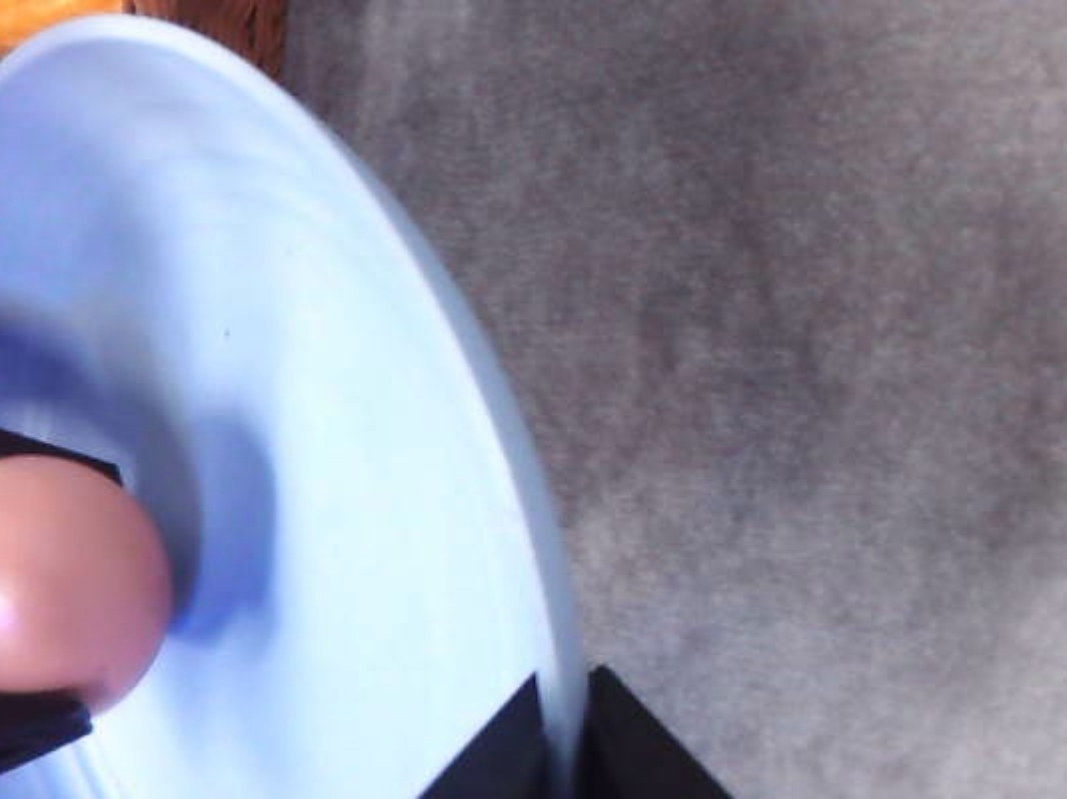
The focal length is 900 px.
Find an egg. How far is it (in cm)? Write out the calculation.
Pixel: (42, 590)
Opposite edges: (41, 456), (41, 690)
Size in pixels = 690 - 456 = 234 px
Real size ≈ 4.2 cm
Distance from the camera = focal length × real size / size in pixels = 900 × 4.2 / 234 = 16.2 cm
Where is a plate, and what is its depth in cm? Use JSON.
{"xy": [166, 280], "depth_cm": 17.3}
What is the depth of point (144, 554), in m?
0.174
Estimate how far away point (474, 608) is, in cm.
13.7
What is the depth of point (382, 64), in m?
0.273
